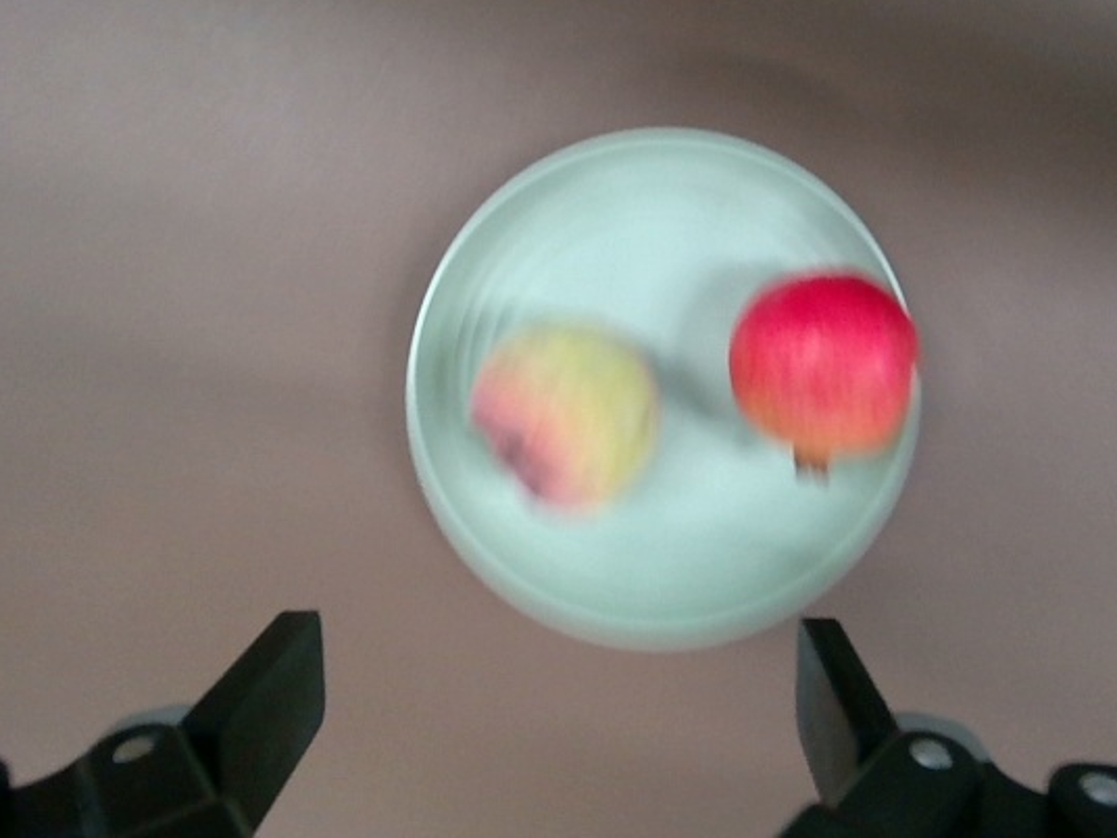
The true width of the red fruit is seventy-eight millimetres.
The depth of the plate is three hundred seventy-eight millimetres.
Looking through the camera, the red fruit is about three hundred twenty-two millimetres away.
